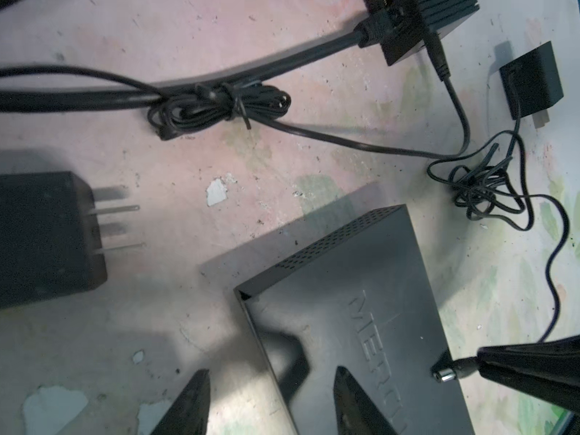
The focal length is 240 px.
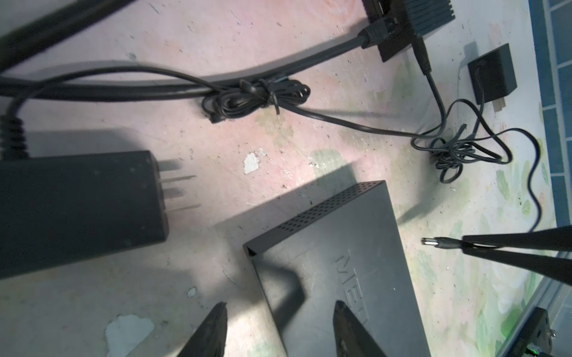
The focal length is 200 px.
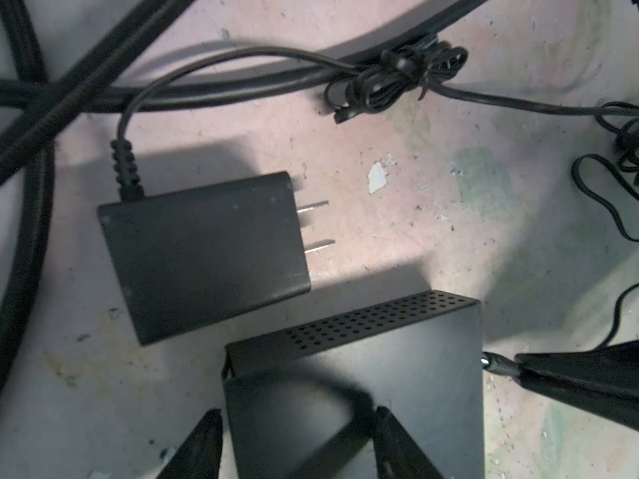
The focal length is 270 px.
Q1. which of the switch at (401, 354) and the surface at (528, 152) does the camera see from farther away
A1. the surface at (528, 152)

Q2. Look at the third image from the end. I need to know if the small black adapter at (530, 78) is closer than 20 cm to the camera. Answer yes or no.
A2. no

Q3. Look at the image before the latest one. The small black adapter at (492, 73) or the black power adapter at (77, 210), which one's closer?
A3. the black power adapter

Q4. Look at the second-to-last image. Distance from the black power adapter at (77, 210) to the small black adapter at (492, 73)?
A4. about 37.0 cm

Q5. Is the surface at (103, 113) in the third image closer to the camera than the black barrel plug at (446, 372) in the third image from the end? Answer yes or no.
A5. yes

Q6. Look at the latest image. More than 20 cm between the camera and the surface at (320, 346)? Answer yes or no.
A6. no

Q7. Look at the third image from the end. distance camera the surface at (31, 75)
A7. about 8.6 cm

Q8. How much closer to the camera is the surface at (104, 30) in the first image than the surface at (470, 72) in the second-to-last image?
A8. 14.2 cm

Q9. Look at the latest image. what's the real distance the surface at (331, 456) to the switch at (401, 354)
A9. about 3.9 cm

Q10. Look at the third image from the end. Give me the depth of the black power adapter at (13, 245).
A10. about 6.2 cm

